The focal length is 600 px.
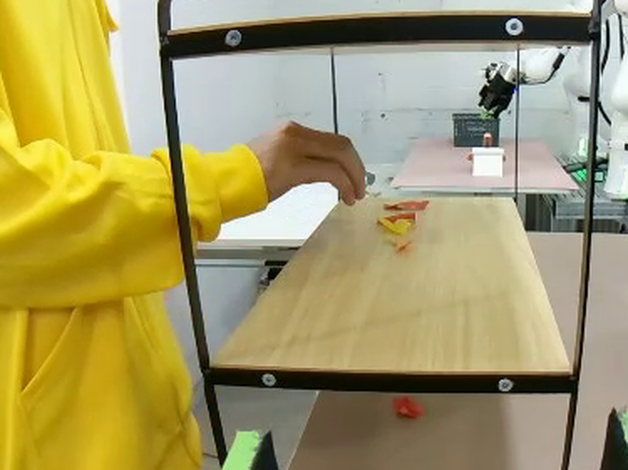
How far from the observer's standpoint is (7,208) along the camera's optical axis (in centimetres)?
34.9

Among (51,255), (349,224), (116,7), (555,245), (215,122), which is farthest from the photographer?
(215,122)

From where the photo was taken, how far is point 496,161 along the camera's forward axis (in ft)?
6.561

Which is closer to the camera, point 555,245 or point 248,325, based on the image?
point 248,325

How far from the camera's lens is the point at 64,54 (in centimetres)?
47.5

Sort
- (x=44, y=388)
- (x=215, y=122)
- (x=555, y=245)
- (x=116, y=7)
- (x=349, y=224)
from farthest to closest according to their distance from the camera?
(x=215, y=122) → (x=116, y=7) → (x=555, y=245) → (x=349, y=224) → (x=44, y=388)

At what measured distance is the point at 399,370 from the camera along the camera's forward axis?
31.0 centimetres

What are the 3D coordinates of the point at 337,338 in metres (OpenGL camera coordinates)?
(0.013, -0.061, -0.350)

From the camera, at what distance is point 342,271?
458mm

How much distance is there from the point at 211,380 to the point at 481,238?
0.282 metres

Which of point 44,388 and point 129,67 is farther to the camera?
point 129,67

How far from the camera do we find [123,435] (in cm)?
47.9

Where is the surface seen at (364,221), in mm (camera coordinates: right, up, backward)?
(48, 13, -581)

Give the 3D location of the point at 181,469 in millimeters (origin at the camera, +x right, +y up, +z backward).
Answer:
(-139, -233, -571)

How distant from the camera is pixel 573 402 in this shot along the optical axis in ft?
0.949

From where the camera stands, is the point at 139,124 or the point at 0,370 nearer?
the point at 0,370

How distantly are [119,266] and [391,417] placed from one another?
0.290m

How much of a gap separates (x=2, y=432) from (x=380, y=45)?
14.88 inches

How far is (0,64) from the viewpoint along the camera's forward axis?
0.400 m

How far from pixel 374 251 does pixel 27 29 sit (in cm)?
33.4

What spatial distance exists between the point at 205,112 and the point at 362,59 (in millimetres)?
1263

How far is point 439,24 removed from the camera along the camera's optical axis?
0.254 m

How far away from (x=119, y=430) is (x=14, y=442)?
10.0 centimetres
